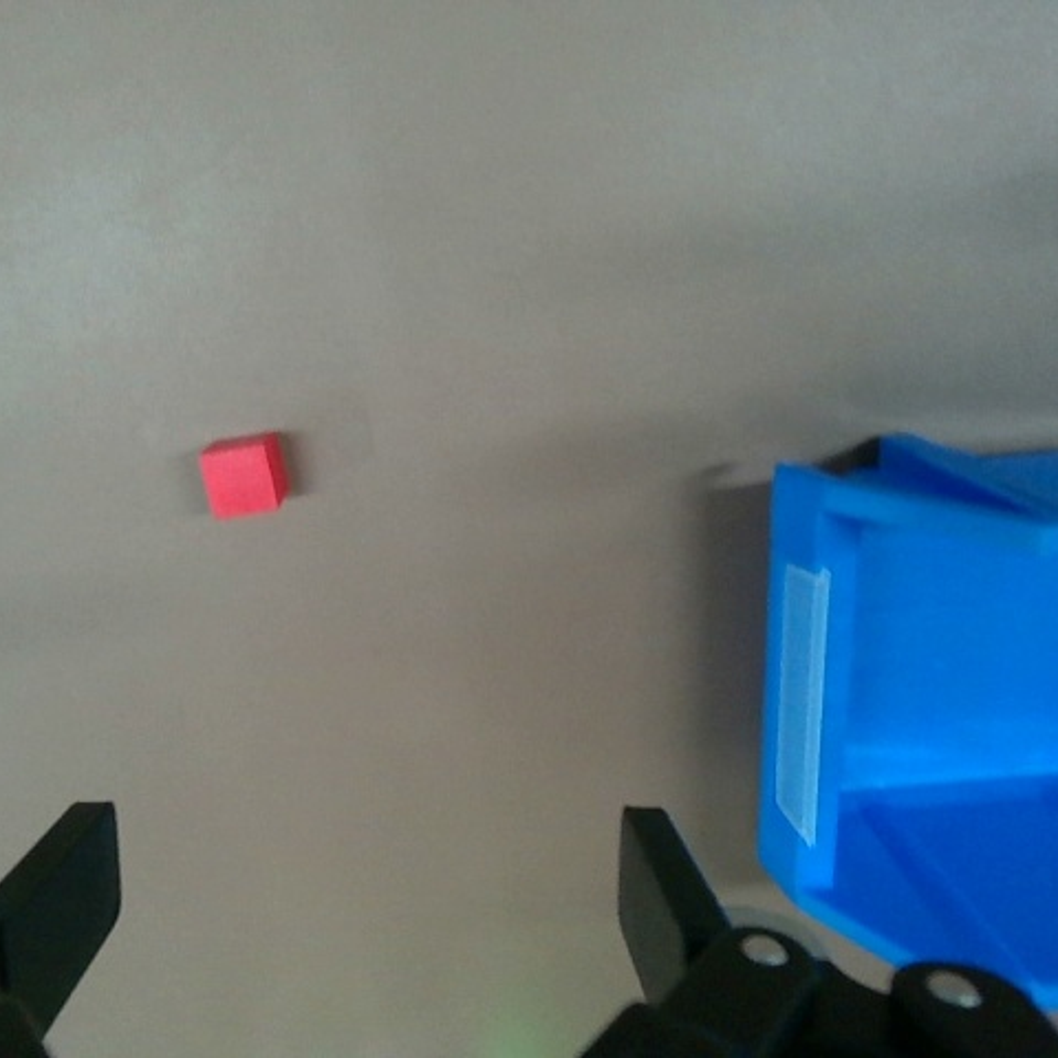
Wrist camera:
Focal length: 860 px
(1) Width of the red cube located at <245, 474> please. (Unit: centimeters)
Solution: About 4.1 cm
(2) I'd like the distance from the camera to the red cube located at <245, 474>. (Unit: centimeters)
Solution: About 44.1 cm
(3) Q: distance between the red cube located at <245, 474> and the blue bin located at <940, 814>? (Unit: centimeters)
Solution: About 45.6 cm
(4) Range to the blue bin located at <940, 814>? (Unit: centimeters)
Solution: About 51.2 cm
